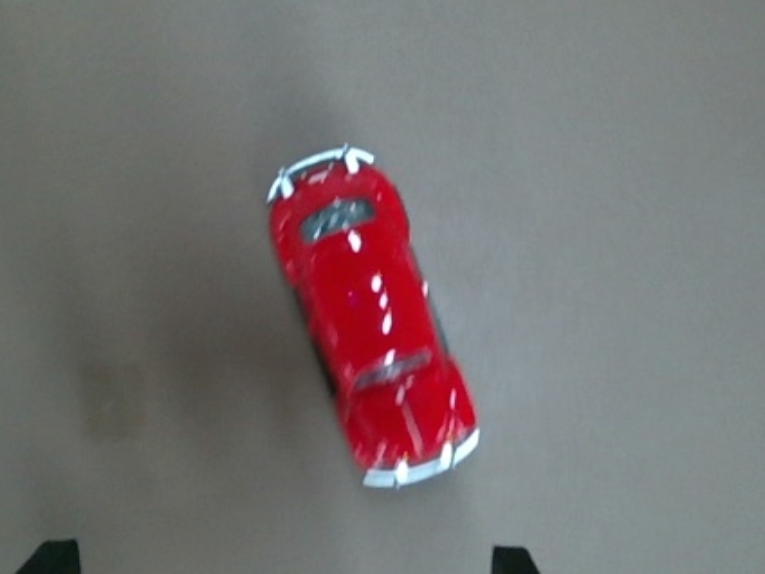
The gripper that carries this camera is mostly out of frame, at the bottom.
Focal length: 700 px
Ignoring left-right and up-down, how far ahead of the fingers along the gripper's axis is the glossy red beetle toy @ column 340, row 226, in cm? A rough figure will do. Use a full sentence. The remaining forward travel before the fingers are even with the glossy red beetle toy @ column 340, row 226 is 7 cm.
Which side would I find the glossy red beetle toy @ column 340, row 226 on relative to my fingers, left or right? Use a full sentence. The lateral correction needed for the glossy red beetle toy @ column 340, row 226 is to the right.
